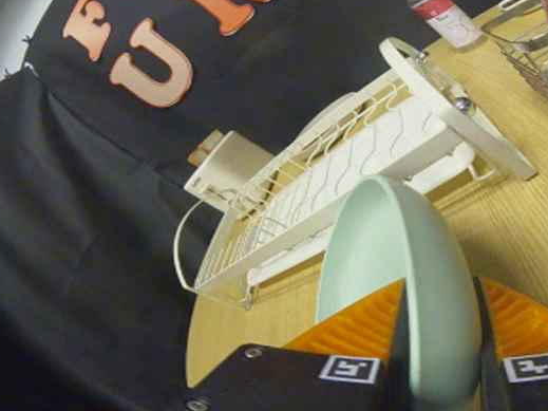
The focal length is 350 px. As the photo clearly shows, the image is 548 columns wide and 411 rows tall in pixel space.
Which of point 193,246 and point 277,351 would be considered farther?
point 193,246

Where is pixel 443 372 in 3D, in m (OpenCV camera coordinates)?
(0.039, 0.054, 0.077)

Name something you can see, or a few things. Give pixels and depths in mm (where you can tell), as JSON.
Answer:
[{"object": "plate", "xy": [407, 266]}, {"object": "dish rack", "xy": [338, 176]}, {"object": "small white box", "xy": [227, 166], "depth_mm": 728}, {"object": "clear bottle", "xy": [438, 13]}]

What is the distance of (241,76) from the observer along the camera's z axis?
865 millimetres

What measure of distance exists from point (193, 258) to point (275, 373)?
1168mm

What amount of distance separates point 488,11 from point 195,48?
2.454 ft

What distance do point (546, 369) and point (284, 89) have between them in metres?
0.897

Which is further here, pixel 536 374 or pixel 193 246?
pixel 193 246

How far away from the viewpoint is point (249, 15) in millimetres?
736

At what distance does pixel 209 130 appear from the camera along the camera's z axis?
1013 millimetres

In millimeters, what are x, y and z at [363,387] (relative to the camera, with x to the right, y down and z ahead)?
(15, 48, 69)

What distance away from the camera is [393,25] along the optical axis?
0.663 meters

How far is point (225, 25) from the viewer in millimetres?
771

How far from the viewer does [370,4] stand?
2.106ft

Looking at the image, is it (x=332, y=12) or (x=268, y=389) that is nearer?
(x=268, y=389)

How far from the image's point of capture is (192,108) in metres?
0.970

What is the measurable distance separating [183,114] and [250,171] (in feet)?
1.312

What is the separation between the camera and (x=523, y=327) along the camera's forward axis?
8.0cm
